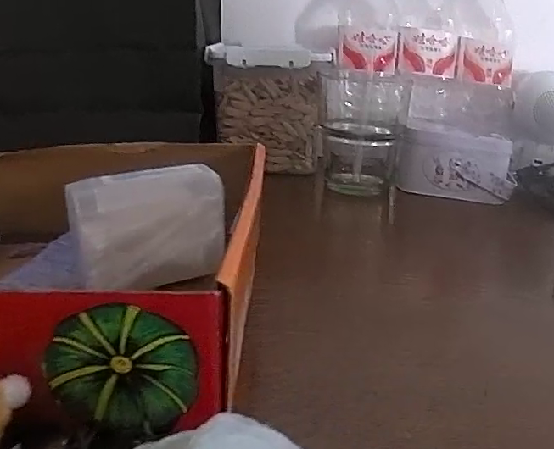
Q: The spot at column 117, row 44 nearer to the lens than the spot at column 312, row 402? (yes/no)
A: No
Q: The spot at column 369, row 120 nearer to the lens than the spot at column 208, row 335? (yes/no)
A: No
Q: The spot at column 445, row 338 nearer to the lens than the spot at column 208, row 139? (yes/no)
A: Yes
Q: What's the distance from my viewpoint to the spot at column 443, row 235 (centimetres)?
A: Roughly 48.8 cm.
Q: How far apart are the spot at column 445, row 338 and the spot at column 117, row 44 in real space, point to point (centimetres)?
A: Straight line: 43.3 cm.
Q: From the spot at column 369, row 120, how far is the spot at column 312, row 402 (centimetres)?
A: It's about 39.6 cm.
